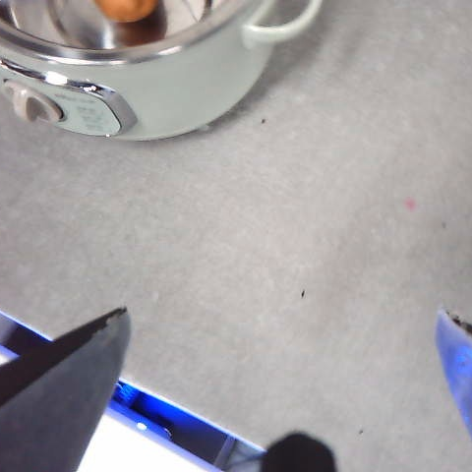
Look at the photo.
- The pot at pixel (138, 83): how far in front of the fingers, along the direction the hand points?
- 19.5 cm.
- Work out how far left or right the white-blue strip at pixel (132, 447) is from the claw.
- Left by 1.9 cm.
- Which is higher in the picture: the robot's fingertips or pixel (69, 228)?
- Pixel (69, 228).
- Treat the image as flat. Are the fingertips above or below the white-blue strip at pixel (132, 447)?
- Above.
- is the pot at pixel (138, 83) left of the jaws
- Yes.
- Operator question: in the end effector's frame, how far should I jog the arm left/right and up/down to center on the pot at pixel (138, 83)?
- Left by 10.1 cm, up by 5.9 cm.
